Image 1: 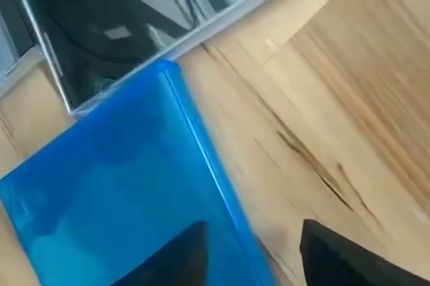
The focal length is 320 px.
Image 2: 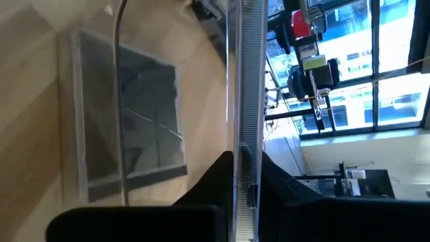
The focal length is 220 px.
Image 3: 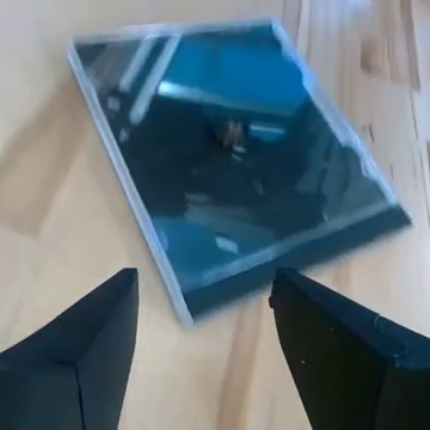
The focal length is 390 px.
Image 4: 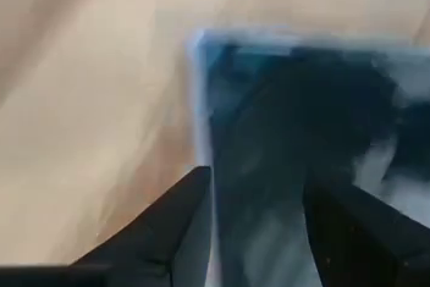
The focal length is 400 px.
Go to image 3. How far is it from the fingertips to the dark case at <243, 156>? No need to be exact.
around 10 centimeters
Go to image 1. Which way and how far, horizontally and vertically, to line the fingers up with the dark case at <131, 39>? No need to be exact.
5 centimeters to the left, 6 centimeters up
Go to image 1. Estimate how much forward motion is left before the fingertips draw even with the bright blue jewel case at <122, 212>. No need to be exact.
around 3 centimeters
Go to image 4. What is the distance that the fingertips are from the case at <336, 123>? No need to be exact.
around 6 centimeters
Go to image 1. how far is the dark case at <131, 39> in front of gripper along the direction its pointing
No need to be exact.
around 5 centimeters
